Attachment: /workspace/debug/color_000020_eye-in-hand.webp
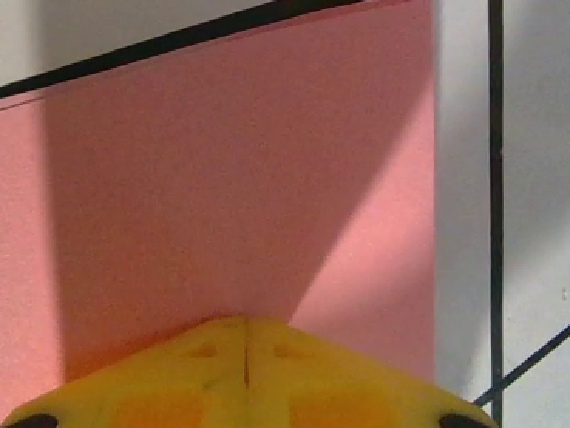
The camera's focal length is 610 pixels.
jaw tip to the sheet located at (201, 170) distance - 0.032 m
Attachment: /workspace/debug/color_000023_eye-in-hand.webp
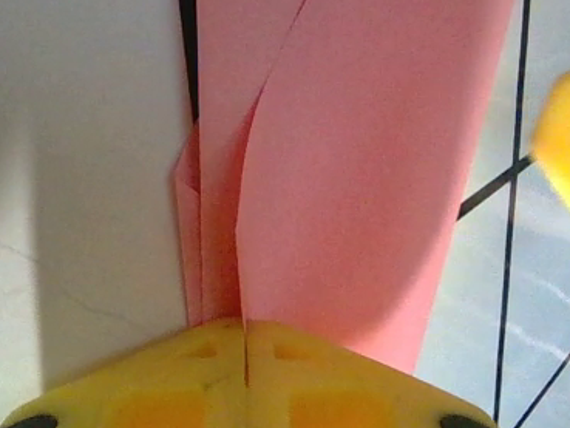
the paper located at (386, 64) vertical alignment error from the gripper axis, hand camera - 0.036 m up
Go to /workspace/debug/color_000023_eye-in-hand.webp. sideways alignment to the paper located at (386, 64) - 0.025 m right
